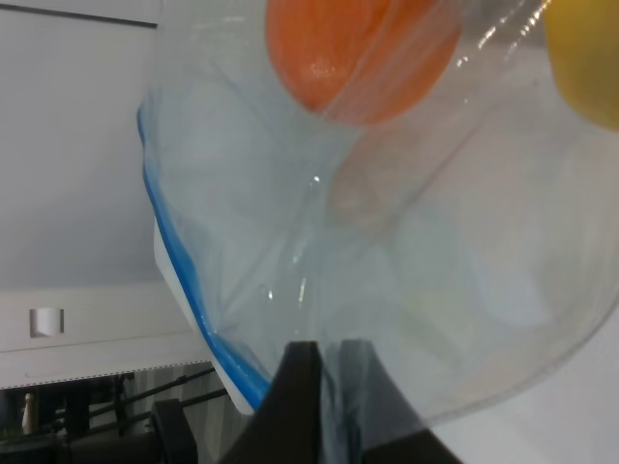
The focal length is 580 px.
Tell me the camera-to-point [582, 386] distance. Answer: 0.231 metres
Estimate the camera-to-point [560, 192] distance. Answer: 0.240 metres
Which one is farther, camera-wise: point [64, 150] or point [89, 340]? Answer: point [89, 340]
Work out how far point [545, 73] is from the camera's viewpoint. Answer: 0.246 metres
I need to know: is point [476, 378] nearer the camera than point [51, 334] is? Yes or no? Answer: yes
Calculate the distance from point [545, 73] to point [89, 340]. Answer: 1.502 metres
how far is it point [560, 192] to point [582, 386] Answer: 0.077 metres
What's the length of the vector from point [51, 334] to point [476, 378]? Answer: 1.451 metres
